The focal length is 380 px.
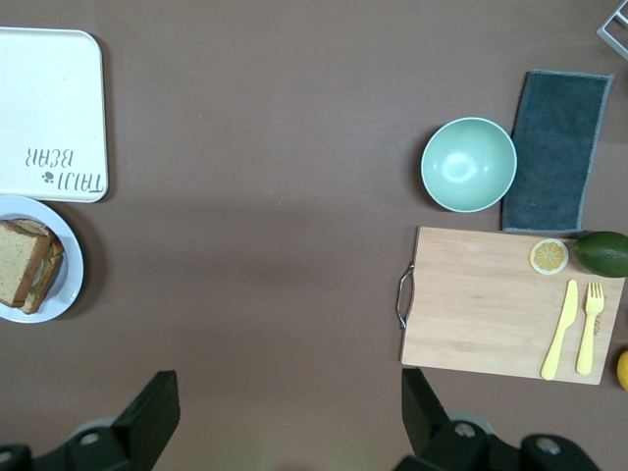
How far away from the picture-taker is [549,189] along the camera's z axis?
58.1 cm

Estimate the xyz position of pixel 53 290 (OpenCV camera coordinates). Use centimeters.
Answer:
(-45.1, 9.3, 64.5)

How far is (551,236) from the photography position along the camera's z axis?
59.4 centimetres

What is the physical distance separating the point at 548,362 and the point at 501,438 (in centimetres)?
16.2

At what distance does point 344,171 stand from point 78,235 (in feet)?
1.544

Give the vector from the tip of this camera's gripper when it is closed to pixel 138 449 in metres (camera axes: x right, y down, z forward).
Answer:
(-0.044, 0.006, -0.048)

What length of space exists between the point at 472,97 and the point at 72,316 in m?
0.771

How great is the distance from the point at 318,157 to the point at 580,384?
57.8 cm

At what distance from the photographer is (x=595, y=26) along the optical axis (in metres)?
0.539

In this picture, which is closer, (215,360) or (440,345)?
(440,345)

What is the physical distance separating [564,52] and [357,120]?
12.33 inches

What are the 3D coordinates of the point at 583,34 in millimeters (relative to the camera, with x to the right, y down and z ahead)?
(384, -291, 542)

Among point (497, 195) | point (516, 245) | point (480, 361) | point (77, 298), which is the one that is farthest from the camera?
point (77, 298)

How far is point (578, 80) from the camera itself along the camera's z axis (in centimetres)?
54.9

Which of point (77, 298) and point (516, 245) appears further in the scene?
point (77, 298)

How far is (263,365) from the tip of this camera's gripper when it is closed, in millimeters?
539

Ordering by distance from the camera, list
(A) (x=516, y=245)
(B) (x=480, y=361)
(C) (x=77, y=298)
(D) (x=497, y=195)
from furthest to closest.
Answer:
(C) (x=77, y=298), (B) (x=480, y=361), (A) (x=516, y=245), (D) (x=497, y=195)

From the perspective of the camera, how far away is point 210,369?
678mm

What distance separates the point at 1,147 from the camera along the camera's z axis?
631 mm

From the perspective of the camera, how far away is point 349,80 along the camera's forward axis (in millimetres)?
574

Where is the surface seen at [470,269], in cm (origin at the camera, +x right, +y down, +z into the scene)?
(24.5, 5.2, 60.3)

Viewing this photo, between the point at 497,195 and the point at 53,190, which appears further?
the point at 53,190

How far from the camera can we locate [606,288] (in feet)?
1.945

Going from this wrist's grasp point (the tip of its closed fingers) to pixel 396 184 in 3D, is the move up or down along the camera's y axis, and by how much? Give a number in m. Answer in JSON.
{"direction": "up", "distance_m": 0.141}

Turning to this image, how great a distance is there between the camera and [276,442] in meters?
0.696

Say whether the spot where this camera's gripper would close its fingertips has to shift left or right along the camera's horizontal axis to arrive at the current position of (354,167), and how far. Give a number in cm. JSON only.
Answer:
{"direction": "right", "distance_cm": 7.1}

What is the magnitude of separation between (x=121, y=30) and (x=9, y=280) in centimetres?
42.3
